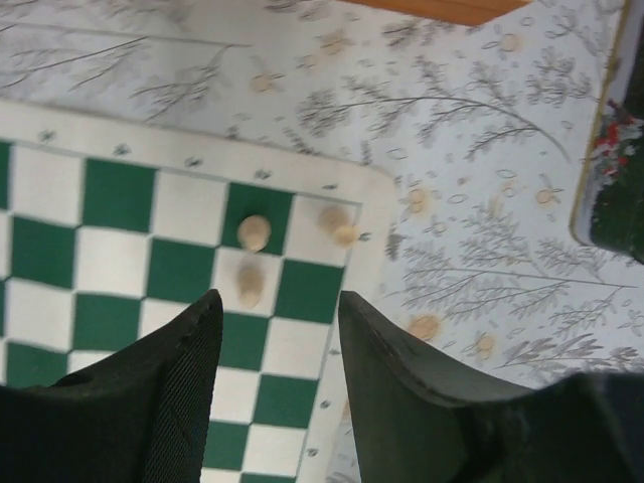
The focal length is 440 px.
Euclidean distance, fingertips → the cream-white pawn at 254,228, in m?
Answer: about 0.089 metres
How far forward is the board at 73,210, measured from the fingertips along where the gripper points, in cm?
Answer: about 7.9 centimetres
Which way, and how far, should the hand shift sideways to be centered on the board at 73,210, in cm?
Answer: 11.0 centimetres to the left
